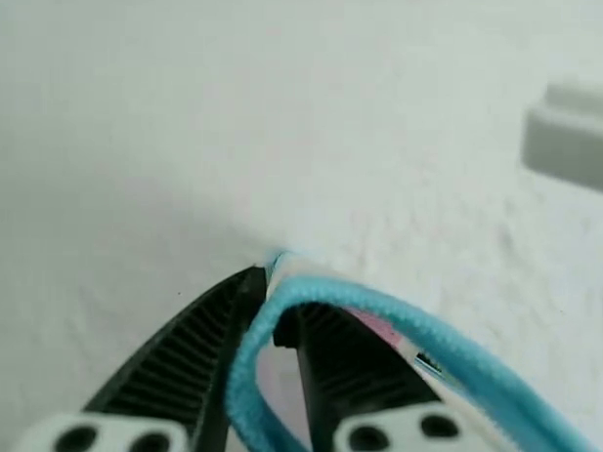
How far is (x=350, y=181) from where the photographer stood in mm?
259

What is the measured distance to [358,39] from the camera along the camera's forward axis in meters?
0.250

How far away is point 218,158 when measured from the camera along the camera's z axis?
250 millimetres

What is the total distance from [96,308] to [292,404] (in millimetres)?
125

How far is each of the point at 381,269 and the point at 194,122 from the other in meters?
0.137

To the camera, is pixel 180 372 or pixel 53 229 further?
pixel 53 229

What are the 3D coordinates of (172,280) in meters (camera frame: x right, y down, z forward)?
(-0.074, 0.032, 0.255)

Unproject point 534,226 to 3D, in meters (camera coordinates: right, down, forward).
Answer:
(0.140, 0.000, 0.274)

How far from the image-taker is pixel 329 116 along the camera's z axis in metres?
0.253

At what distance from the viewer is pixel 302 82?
0.250 meters

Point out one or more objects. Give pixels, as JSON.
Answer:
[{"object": "white block", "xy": [571, 137]}]

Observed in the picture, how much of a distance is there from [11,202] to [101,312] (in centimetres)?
7.8

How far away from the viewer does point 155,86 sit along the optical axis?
242 millimetres

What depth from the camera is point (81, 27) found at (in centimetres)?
23.5

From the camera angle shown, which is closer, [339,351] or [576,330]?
[339,351]

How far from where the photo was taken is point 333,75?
0.251m

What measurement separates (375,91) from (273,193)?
8.3 centimetres
